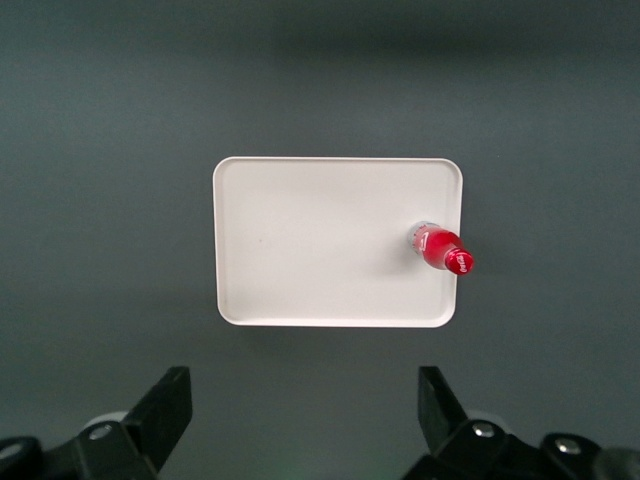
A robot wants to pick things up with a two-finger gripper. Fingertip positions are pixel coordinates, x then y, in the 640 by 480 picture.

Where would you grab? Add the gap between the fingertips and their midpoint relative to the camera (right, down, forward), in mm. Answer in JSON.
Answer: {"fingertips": [[447, 290], [452, 224]], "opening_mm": 78, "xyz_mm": [147, 20, 452]}

